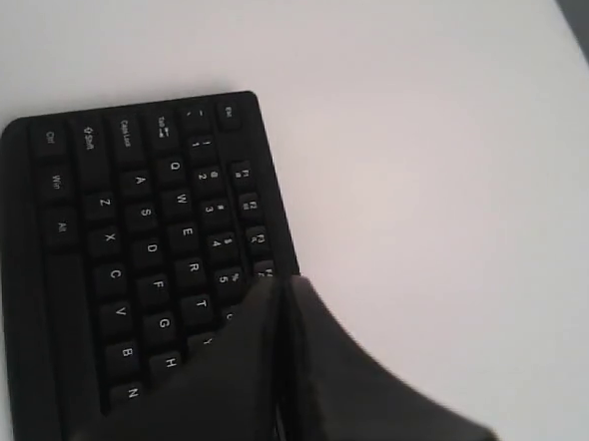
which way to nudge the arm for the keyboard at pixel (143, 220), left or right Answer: left
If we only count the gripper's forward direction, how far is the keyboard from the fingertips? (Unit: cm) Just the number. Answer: 13.4
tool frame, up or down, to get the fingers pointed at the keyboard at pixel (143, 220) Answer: down
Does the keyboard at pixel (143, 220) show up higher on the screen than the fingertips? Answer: yes
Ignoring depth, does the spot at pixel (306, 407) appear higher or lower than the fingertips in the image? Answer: lower
